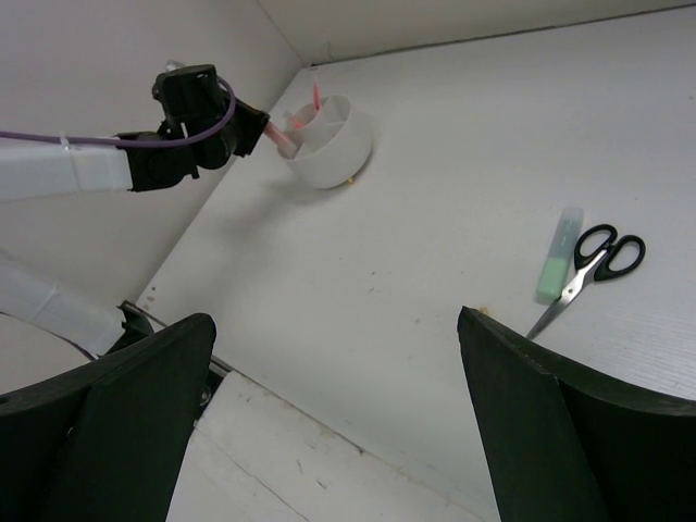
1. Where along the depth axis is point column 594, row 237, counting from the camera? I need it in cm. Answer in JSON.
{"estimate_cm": 46.8}
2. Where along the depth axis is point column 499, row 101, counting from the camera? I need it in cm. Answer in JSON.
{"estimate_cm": 65.8}
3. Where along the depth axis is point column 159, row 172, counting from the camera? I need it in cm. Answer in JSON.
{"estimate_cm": 52.6}
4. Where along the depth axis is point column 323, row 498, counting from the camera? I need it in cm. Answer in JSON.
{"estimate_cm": 46.7}
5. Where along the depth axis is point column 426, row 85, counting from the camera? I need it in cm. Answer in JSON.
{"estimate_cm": 77.7}
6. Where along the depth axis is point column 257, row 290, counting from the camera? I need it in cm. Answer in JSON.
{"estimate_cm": 71.1}
